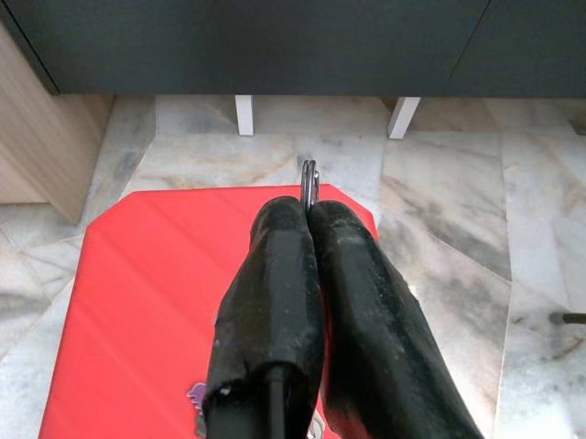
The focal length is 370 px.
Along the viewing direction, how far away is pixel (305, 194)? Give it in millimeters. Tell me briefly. The z-distance from the camera to pixel (305, 194) is 95 millimeters.
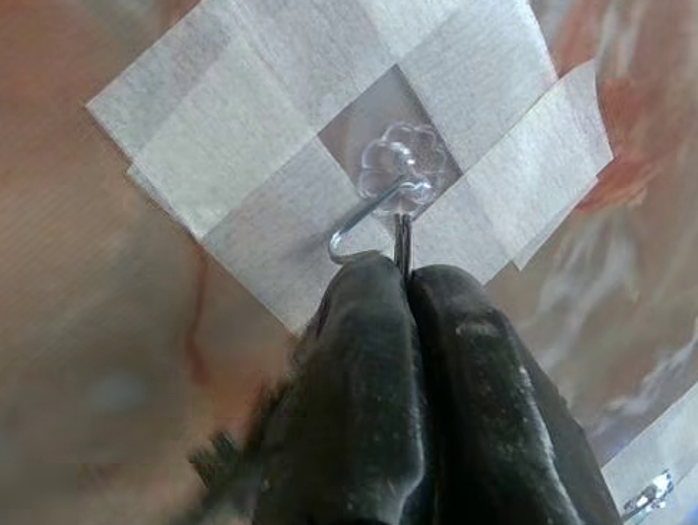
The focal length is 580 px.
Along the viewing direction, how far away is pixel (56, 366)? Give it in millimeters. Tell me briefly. The z-distance from the camera to pixel (56, 366) is 121 millimeters.
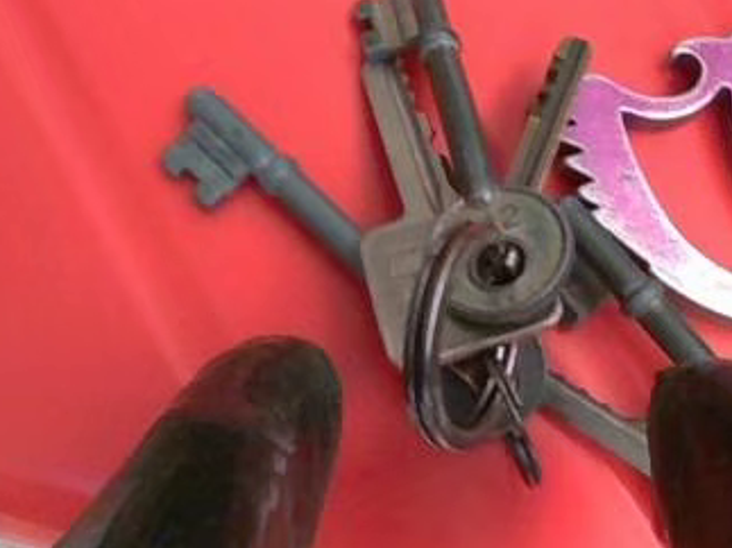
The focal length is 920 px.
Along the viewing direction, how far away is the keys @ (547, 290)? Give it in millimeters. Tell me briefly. The z-distance from the camera to the keys @ (547, 290) is 117 millimeters.
